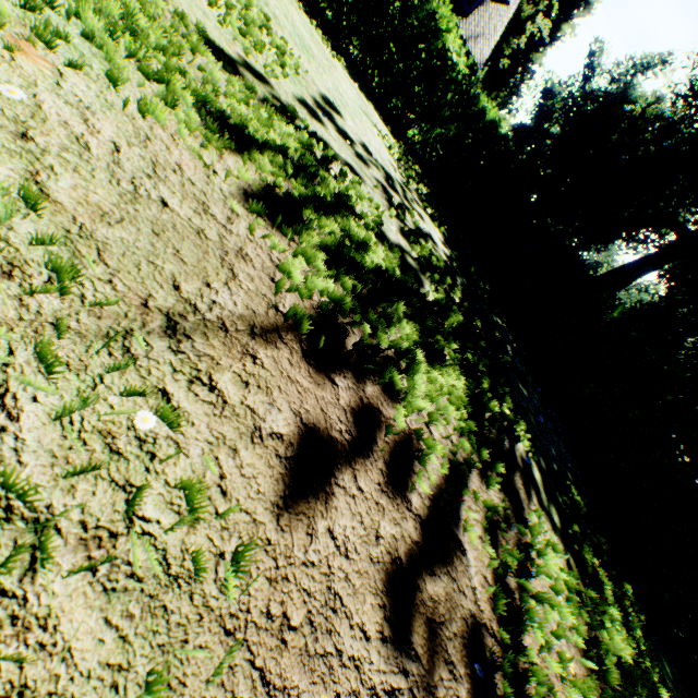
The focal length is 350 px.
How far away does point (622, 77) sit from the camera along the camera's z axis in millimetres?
48625

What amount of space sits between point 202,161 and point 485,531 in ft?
9.51

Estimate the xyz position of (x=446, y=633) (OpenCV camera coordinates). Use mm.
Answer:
(450, 1309, 1607)

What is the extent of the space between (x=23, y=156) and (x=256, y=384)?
1.07 m

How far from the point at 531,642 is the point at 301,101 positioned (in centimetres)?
513

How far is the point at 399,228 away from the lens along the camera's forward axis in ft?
14.2

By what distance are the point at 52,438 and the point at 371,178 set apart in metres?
4.52

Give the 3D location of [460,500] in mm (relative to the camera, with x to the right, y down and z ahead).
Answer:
(719, 971, 2244)

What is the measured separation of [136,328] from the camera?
115cm

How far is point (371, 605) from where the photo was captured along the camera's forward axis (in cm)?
136

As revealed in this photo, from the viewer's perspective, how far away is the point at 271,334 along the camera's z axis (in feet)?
5.51

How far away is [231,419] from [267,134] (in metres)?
2.47

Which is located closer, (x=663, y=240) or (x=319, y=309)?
(x=319, y=309)

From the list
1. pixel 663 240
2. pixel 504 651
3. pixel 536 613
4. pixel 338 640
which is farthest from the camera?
pixel 663 240

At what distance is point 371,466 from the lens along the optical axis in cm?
180

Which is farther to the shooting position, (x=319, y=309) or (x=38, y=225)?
(x=319, y=309)

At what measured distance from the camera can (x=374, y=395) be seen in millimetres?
2143

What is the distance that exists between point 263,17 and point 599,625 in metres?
7.04

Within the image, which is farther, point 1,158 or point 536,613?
point 536,613

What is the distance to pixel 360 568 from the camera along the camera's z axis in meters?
1.41

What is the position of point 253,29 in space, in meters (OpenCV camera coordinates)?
(-1.00, -3.33, 3.64)

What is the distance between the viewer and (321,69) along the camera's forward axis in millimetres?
5305

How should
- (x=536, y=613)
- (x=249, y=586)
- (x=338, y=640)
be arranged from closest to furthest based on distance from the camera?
(x=249, y=586) < (x=338, y=640) < (x=536, y=613)
